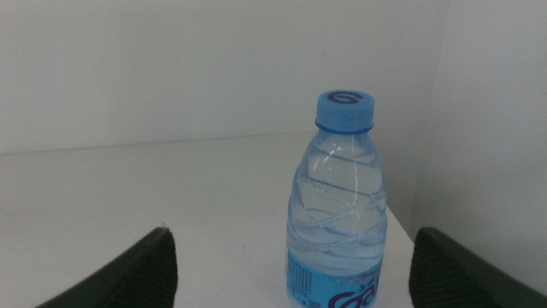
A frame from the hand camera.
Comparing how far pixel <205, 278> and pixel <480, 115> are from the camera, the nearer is pixel <205, 278>.
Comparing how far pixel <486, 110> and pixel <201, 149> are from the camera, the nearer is pixel <486, 110>.
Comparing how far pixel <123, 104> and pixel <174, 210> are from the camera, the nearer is pixel <174, 210>.
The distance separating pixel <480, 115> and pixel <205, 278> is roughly 36.0 cm.
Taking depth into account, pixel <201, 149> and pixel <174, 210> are 13.5 cm apart.
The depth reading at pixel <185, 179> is 44.5 cm.
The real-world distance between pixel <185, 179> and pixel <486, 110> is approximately 35.4 cm.
